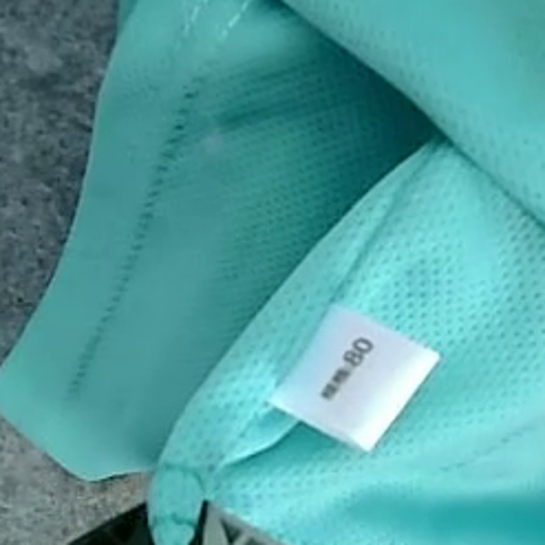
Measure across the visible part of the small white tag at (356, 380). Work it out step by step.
Physical size ≈ 1.6 cm
Edge pixels: (309, 349), (400, 410)
Apparent size = √((400 - 309)² + (410 - 349)²) = 110 px
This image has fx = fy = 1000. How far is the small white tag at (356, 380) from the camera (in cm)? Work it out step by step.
Distance = focal length × physical size / apparent size = 1000 × 1.6 / 110 = 14.5 cm
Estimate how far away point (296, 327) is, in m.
0.140
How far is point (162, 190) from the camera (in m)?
0.178
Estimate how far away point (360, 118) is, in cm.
16.5
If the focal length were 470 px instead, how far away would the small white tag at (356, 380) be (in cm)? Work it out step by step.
Distance = focal length × physical size / apparent size = 470 × 1.6 / 110 = 6.8 cm
